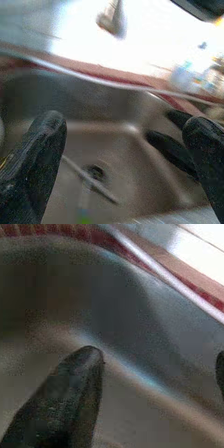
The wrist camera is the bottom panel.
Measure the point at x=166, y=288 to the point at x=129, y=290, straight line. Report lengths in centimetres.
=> 4.8 centimetres
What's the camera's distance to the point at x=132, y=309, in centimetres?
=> 34.6 centimetres
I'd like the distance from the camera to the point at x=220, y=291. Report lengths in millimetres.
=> 340 millimetres
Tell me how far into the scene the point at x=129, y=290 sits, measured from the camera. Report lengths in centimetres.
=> 33.9 centimetres
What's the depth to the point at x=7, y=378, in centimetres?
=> 31.9 centimetres
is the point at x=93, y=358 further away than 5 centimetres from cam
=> yes
